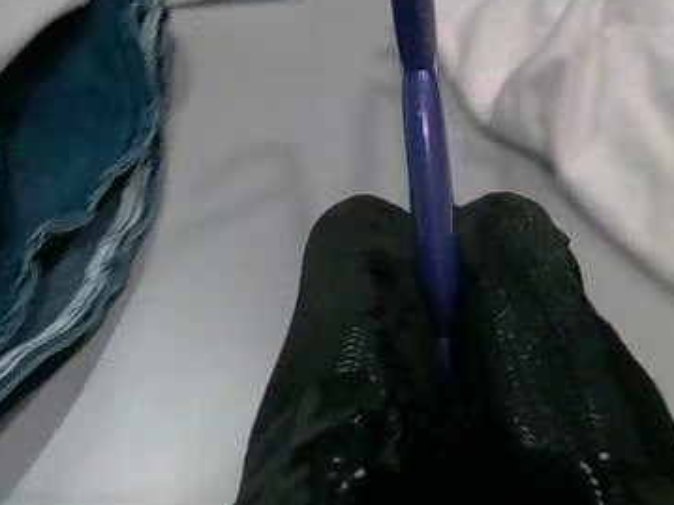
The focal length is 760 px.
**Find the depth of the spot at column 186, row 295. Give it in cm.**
23.1 centimetres.

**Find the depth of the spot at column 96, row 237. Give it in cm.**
24.5 centimetres.

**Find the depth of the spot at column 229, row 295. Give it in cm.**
23.0 centimetres.

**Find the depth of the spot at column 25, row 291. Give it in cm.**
21.7 centimetres.

